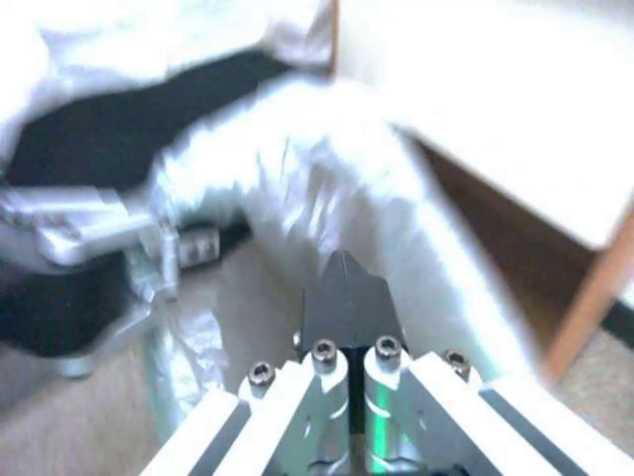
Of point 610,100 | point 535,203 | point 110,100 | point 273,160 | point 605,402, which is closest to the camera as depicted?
point 273,160

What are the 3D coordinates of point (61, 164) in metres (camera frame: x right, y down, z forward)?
(-0.318, -0.071, 0.397)

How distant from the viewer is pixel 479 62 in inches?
12.09

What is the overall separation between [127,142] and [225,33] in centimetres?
17.3

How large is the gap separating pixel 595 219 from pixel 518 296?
0.30m

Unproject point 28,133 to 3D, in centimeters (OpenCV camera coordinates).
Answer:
(-32.3, -9.0, 35.8)

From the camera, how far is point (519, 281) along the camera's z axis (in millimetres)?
553

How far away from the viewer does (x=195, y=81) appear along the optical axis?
17.11 inches

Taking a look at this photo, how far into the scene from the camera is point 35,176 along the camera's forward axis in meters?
0.38

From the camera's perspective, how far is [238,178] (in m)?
0.17

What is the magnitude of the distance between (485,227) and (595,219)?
0.38 metres

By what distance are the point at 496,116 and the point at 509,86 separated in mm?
24

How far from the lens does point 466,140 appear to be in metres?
0.34

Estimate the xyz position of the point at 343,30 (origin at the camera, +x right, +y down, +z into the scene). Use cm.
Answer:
(3.7, -22.0, 44.8)

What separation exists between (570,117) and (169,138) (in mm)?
465

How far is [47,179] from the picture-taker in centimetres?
39.5

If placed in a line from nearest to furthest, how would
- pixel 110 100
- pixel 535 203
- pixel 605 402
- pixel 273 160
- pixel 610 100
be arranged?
pixel 273 160, pixel 610 100, pixel 535 203, pixel 110 100, pixel 605 402

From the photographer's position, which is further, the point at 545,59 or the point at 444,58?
the point at 444,58

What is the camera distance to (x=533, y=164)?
0.30 metres

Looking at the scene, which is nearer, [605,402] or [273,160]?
[273,160]

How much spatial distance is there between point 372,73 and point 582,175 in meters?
0.25

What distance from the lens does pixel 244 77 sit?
1.536 ft

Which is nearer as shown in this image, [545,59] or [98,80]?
[545,59]
